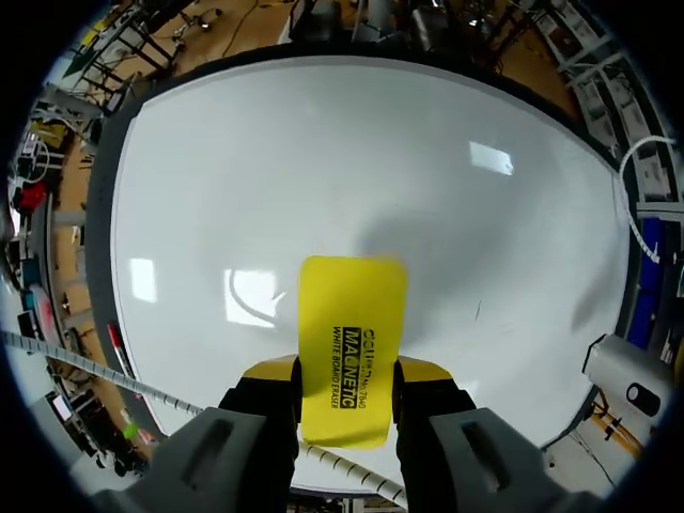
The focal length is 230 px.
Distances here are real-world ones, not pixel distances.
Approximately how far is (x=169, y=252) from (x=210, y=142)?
0.390 ft

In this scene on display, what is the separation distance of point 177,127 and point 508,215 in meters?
0.36

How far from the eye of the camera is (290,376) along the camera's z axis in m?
0.08

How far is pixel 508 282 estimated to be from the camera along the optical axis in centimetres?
17.7

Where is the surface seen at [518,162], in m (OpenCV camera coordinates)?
(0.173, -0.100, 0.163)

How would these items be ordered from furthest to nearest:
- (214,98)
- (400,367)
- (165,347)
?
(165,347)
(214,98)
(400,367)

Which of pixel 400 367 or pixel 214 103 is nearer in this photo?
pixel 400 367

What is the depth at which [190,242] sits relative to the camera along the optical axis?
0.585 feet

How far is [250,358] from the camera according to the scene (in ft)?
0.62

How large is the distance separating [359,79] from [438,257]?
177mm

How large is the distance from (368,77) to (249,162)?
136 mm

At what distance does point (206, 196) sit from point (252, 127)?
0.08 metres

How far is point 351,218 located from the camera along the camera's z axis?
0.17 m

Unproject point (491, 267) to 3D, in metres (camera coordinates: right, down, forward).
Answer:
(0.131, 0.006, 0.175)

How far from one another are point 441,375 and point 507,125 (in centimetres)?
24.0

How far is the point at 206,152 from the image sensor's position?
16.9cm

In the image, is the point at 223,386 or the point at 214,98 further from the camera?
the point at 223,386

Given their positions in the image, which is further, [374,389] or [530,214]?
[530,214]

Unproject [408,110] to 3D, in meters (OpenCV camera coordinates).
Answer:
(0.054, -0.133, 0.161)

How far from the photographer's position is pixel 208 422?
0.05 metres

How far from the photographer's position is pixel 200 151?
16.9 centimetres

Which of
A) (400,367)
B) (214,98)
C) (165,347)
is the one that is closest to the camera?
(400,367)

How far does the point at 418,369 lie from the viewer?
3.59 inches
